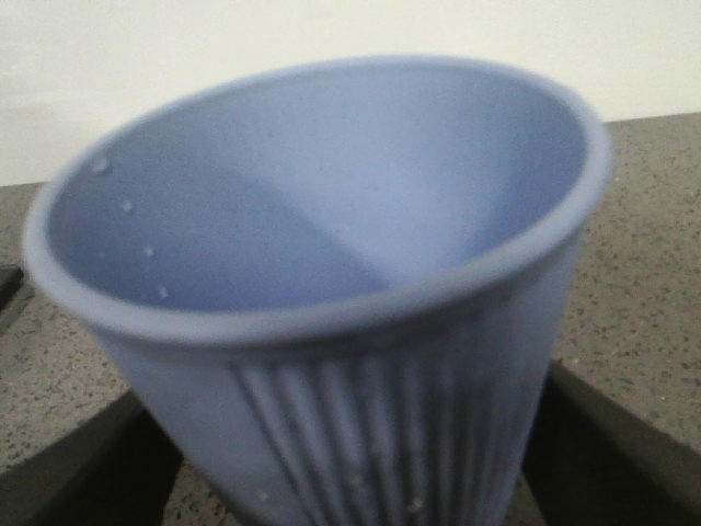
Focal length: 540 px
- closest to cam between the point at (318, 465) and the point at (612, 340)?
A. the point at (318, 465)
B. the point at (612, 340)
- A. the point at (318, 465)
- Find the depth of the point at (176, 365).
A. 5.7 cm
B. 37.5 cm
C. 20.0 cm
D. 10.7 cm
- A. 5.7 cm
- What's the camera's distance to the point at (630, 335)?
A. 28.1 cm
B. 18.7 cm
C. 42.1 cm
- B. 18.7 cm
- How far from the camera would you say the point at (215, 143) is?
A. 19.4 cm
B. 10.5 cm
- B. 10.5 cm
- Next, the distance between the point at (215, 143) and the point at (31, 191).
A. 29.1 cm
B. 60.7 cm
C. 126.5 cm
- A. 29.1 cm
